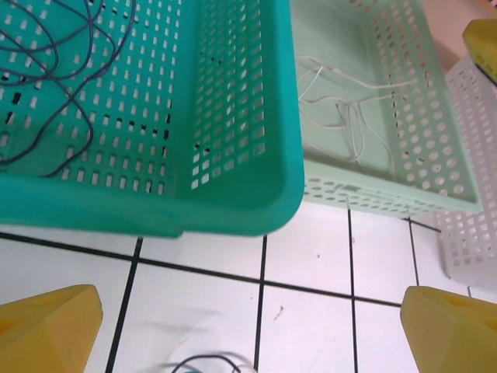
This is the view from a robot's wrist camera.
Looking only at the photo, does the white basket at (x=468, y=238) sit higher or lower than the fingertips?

Higher.

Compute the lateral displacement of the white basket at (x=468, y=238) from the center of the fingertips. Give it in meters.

Right: 0.245 m.

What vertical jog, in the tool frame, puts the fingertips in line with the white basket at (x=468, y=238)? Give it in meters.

Down: 0.129 m.

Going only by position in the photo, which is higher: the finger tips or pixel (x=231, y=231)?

Pixel (x=231, y=231).

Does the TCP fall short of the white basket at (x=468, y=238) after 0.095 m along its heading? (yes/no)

Yes.

